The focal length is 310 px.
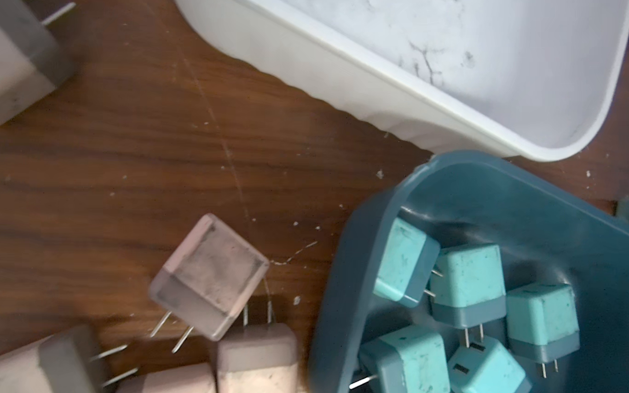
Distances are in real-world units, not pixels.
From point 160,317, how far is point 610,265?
0.299m

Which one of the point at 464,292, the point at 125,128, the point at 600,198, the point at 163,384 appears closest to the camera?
the point at 163,384

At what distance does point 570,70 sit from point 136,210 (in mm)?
255

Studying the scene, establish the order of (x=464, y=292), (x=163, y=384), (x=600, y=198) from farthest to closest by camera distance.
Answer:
(x=600, y=198) → (x=464, y=292) → (x=163, y=384)

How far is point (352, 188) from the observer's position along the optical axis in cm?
19.7

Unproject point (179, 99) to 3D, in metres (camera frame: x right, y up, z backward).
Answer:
(-0.070, 0.046, -0.163)

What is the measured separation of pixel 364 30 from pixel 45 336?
23.2 centimetres

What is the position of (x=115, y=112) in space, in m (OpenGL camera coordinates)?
(-0.098, 0.038, -0.151)

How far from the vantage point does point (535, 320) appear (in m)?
0.214

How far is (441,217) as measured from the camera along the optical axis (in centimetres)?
21.6

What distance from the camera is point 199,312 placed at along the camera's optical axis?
134mm

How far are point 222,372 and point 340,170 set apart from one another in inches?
4.86

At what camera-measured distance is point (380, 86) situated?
0.473 feet

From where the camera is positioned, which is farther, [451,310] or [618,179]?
[618,179]

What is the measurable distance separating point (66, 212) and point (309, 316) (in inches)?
5.38

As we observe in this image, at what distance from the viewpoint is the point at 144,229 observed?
0.498 feet

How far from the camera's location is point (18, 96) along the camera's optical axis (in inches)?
5.01

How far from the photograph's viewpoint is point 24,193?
134 mm

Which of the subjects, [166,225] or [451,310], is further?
[451,310]

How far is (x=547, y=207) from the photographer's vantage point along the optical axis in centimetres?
17.5

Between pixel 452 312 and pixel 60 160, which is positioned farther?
pixel 452 312

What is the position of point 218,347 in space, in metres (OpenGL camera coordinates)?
(-0.046, -0.068, -0.139)

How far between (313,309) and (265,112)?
0.111m
